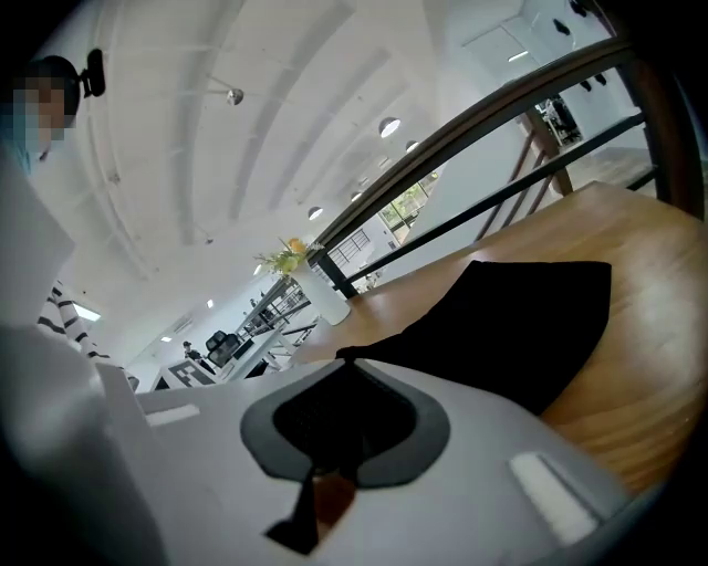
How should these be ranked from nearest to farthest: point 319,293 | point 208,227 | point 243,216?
1. point 319,293
2. point 208,227
3. point 243,216

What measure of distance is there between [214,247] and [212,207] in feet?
3.410

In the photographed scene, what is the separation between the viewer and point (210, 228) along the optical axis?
3.099 metres

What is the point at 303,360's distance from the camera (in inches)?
19.82

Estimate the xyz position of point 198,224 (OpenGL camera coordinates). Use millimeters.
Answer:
(-3232, 1126, -2736)

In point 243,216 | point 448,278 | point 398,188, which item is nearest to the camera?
point 448,278

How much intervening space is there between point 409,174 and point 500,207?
5.122 ft

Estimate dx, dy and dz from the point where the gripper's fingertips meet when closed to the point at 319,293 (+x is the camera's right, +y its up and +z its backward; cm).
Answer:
(-10.0, 0.1, -44.8)

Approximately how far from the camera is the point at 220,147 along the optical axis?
189.0 cm

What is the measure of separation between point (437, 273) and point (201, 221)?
4.285m

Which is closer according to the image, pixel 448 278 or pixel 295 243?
pixel 448 278

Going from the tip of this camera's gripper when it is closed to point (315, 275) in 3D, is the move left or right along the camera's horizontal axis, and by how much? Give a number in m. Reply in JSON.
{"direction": "left", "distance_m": 0.112}

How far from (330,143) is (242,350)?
4448 mm

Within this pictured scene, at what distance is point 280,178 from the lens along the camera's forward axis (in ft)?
11.580

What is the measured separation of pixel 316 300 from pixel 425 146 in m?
0.562

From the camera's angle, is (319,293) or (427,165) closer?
(427,165)

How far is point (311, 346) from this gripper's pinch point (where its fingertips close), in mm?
508

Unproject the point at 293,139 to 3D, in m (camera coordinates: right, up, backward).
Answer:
(-1.174, 2.837, -2.762)

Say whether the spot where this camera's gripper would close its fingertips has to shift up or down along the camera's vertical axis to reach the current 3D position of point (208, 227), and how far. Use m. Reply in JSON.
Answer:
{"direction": "up", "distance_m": 1.200}

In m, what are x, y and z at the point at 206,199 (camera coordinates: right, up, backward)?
(-2.811, 1.527, -2.475)

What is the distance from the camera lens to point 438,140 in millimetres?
327

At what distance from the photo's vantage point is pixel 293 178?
3767mm

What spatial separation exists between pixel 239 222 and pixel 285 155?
2.051 meters

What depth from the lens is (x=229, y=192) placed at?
284.6cm

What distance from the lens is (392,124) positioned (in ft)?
8.185

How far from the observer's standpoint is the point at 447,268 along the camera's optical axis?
0.374 meters

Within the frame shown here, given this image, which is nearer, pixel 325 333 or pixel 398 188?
pixel 398 188
